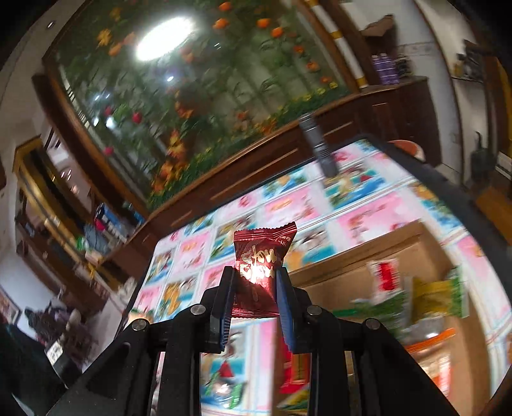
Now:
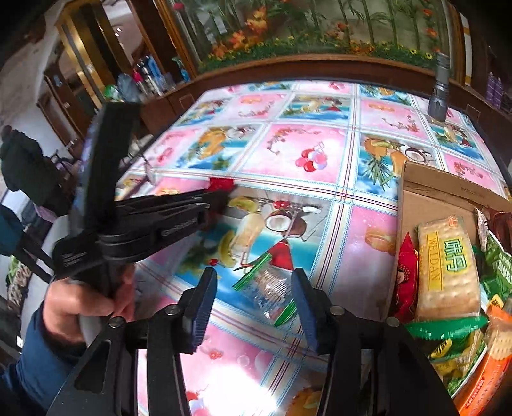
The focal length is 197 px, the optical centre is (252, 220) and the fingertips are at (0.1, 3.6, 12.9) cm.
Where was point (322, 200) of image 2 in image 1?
[241, 327]
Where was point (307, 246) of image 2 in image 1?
[238, 360]
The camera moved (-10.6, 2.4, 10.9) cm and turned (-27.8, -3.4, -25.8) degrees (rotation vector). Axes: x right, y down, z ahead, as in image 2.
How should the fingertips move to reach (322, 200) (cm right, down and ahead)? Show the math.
Same point in image 1: (241, 327)
Lens distortion: too large to triangulate
Estimated depth: about 19.2 cm
Right of the camera: about 7.1 cm
Down from the camera: about -2.1 cm
From the fingertips = (right, down, depth) - fingertips = (7.1, -2.1, 19.2) - (0.1, 3.6, 12.9) = (7.0, -5.7, 6.3) cm
If I closed now, would that point be between the fingertips? no
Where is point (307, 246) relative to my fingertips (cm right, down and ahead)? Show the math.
Same point in image 1: (238, 360)
Lens distortion: too large to triangulate
Estimated depth: about 16.9 cm
Right of the camera = (x - centre x) * depth / focal length = (307 - 252) * 16.9 / 197 = 4.7 cm
Down from the camera = (y - centre y) * depth / focal length = (246 - 220) * 16.9 / 197 = 2.2 cm
From the fingertips = (right, down, depth) - fingertips = (4.7, 2.2, 16.9) - (0.1, 3.6, 12.9) = (4.6, -1.4, 4.0) cm
If I closed now, would that point be between the fingertips? no
